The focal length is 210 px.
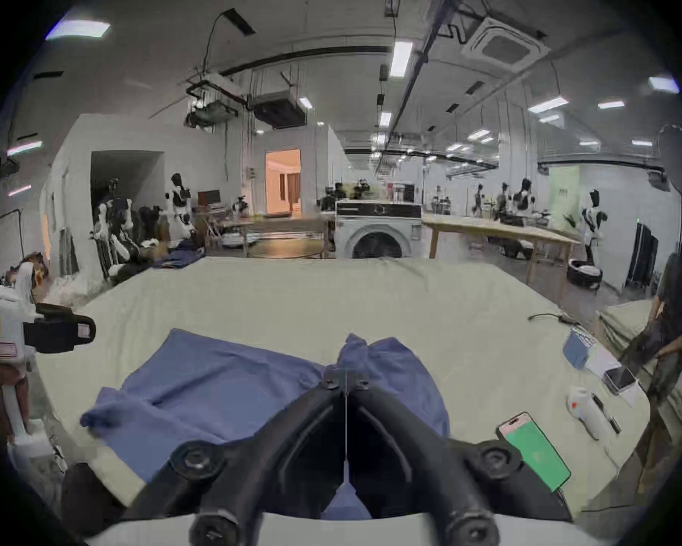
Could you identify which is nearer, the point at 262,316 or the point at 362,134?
the point at 262,316

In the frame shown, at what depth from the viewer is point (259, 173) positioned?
230.56 inches

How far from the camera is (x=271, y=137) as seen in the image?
17.906 ft

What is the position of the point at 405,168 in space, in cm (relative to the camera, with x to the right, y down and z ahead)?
(225.6, -369.4, 682.9)

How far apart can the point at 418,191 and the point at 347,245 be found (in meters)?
6.766

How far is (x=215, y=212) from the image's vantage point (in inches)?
162.76

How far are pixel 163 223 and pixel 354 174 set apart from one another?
6.247 m

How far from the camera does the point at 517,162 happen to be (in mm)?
4195

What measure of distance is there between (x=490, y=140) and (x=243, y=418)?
8.588 meters

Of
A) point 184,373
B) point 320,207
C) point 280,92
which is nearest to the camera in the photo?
point 184,373

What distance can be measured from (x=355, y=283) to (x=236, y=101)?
21.051 feet

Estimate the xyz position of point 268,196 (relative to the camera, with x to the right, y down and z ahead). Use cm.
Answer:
(-226.9, -239.2, 625.3)

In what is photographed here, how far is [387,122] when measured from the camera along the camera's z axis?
6047mm

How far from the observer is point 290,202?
629.2cm

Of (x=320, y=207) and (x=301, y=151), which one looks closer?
(x=320, y=207)

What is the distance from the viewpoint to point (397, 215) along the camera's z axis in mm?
1352

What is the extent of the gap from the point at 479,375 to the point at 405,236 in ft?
3.842

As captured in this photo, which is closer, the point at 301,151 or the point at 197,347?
the point at 197,347

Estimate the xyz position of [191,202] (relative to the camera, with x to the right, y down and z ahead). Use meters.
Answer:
(-3.724, -1.757, 4.355)

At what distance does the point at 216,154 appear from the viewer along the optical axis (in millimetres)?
4872

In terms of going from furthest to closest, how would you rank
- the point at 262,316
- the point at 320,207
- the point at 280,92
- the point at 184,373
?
the point at 280,92
the point at 320,207
the point at 262,316
the point at 184,373

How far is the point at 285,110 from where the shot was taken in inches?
167.03

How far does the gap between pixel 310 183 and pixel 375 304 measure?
19.975ft
